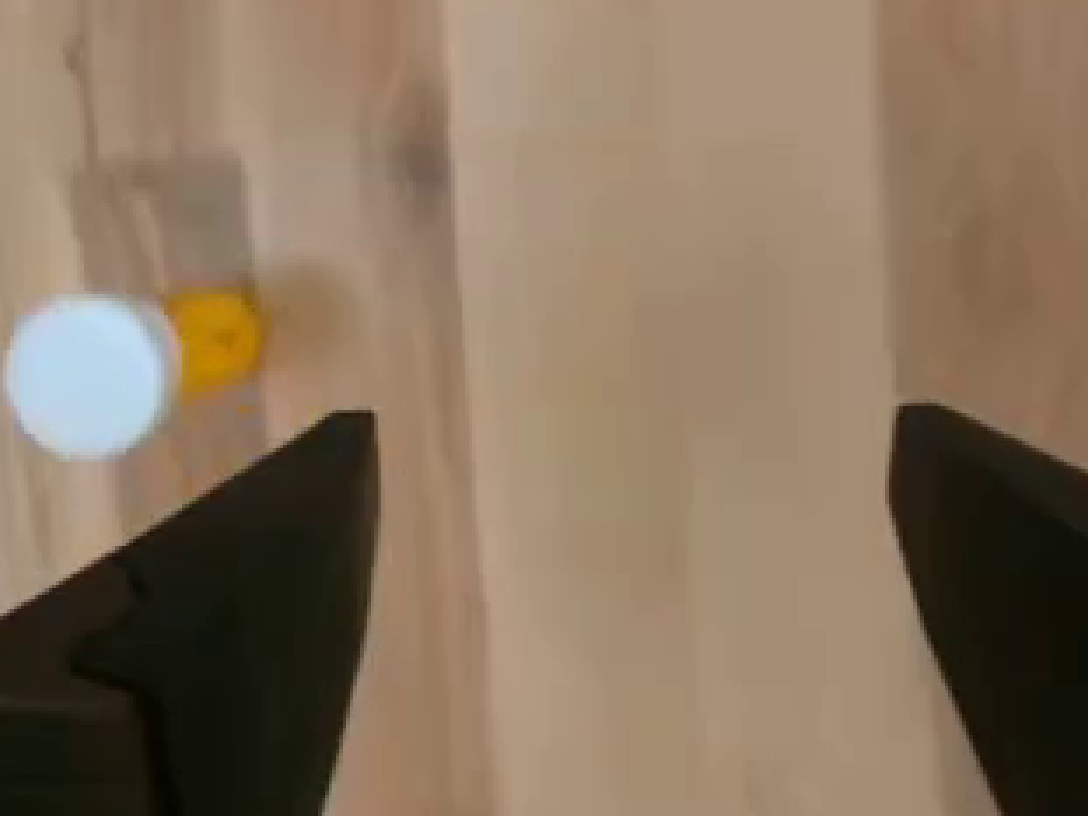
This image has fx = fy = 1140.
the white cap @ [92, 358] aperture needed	2.8 centimeters
